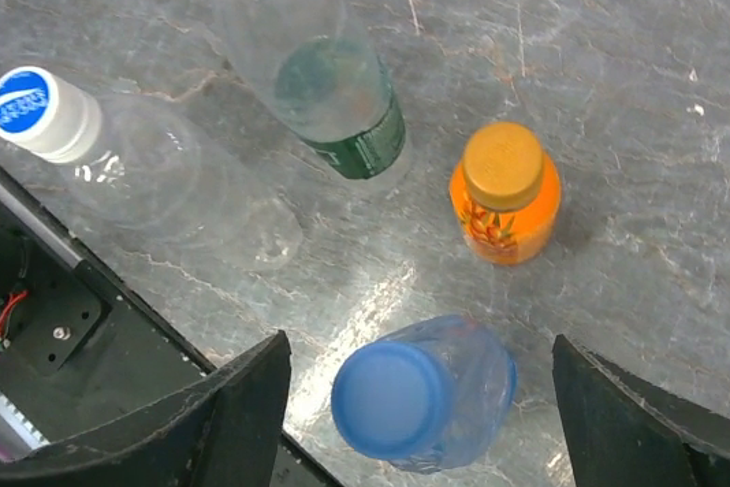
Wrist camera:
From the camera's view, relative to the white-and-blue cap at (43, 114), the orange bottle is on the right.
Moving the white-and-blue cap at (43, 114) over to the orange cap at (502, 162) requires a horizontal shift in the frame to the right.
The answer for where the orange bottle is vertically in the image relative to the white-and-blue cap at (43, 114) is down.
